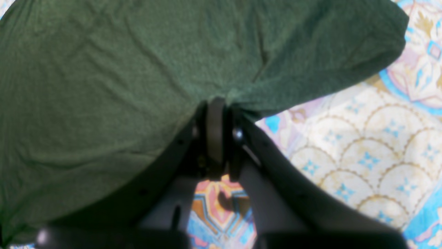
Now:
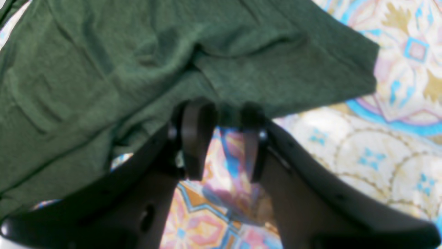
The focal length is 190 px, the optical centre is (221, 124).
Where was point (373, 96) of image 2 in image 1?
[404, 79]
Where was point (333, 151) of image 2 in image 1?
[363, 120]
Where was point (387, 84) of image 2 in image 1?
[415, 71]
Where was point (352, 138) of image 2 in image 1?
[380, 111]
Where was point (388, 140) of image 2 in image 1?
[408, 115]
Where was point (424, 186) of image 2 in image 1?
[430, 151]
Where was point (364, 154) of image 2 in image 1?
[387, 124]
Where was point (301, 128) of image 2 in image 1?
[340, 99]
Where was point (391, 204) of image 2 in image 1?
[404, 164]
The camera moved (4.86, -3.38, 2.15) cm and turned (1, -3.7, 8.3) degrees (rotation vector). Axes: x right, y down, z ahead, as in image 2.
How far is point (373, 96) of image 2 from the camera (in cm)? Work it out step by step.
Same point in image 1: (404, 79)
Lens distortion: small
Without the rotation = (404, 79) rotated by (-1, 3.7, -8.3) degrees = (419, 51)
Parallax in x = 419 - 373 = 46 px
Pixels from centre = 419 - 221 = 198 px
Depth = (focal length * move right - pixels from centre * move ahead) / parallax = (190 * 4.86 - 198 * 2.15) / 46 = (923.4 - 425.7) / 46 = 497.7 / 46 = 10.8 cm
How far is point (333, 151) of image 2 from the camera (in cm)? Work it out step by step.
Same point in image 1: (363, 120)
Lens distortion: small
Without the rotation = (363, 120) rotated by (-1, 3.7, -8.3) degrees = (381, 101)
Parallax in y = 101 - 151 = -50 px
Pixels from centre = 101 - 124 = -23 px
Depth = (focal length * move down - pixels from centre * move ahead) / parallax = (190 * (-3.38) - (-23) * 2.15) / (-50) = (-642.2 - (-49.45)) / (-50) = -592.75 / (-50) = 11.9 cm
